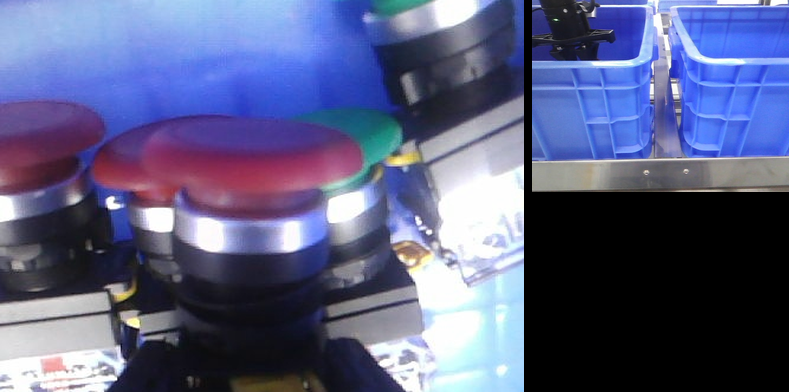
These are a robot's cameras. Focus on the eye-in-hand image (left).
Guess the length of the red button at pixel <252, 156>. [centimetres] roughly 3.7 cm
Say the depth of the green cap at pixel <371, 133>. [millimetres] roughly 125 mm
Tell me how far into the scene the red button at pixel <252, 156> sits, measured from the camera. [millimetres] roughly 90 mm
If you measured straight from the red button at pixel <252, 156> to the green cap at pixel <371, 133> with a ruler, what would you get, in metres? roughly 0.044 m
